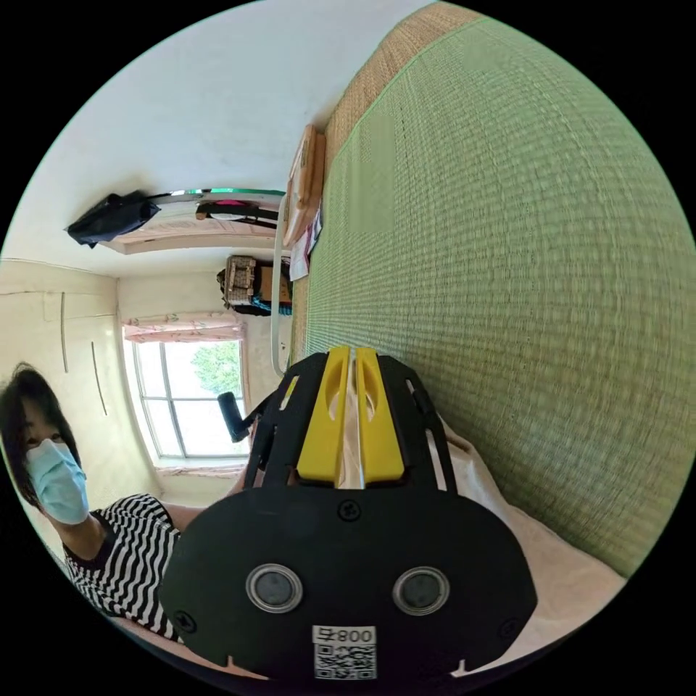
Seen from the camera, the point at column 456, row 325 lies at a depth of 14.1 cm.
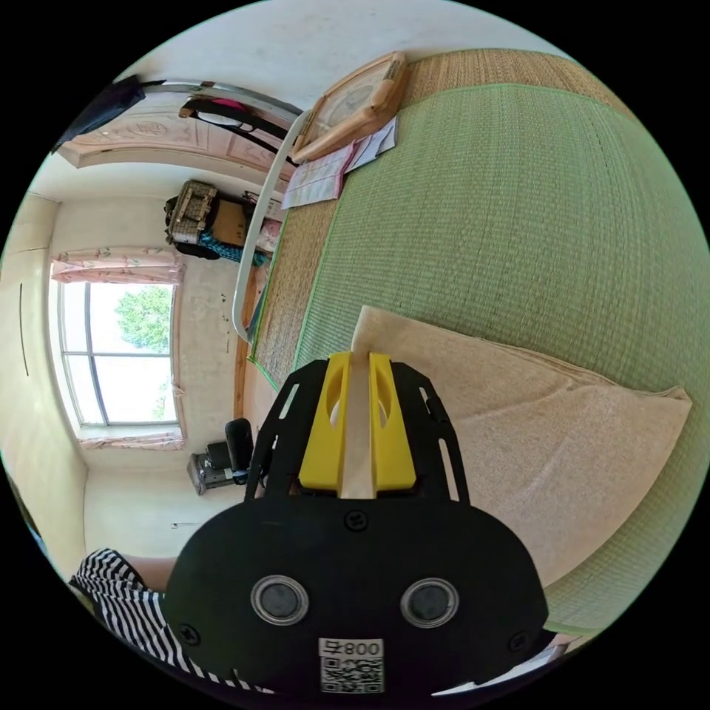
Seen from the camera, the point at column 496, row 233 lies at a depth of 16.6 cm.
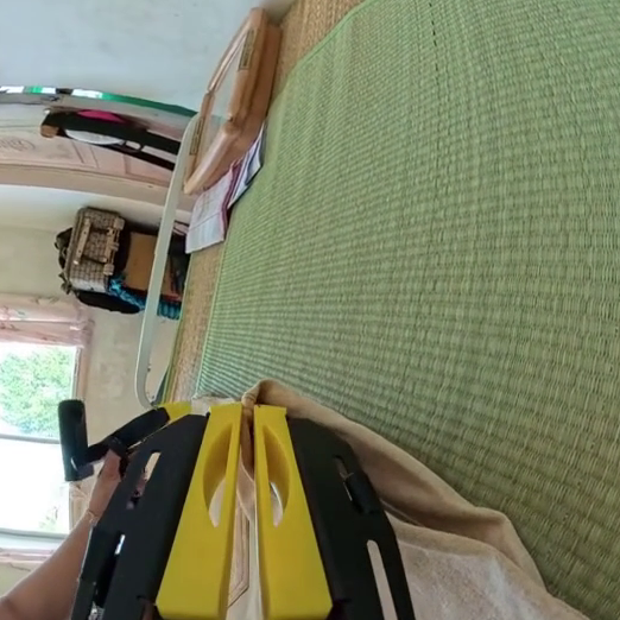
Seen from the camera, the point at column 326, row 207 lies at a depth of 33.2 cm.
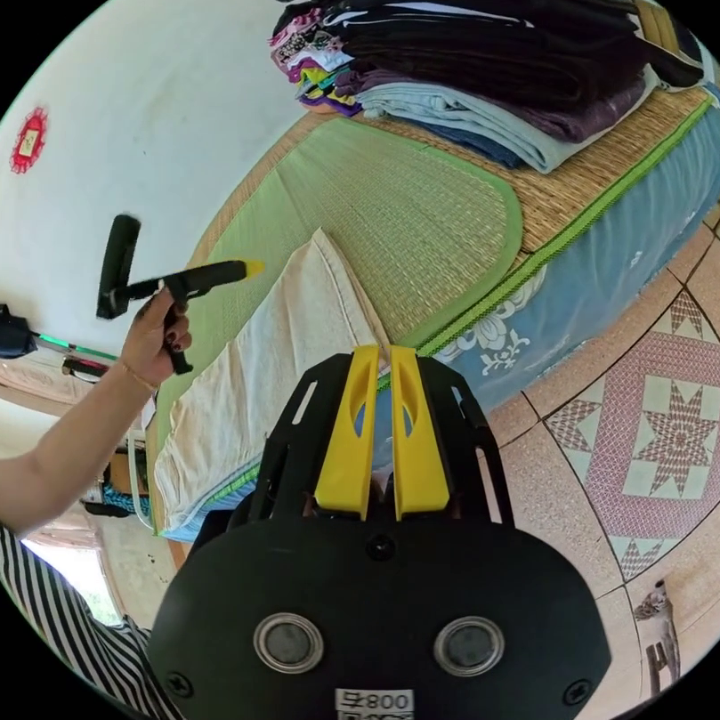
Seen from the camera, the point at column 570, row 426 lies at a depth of 47.6 cm.
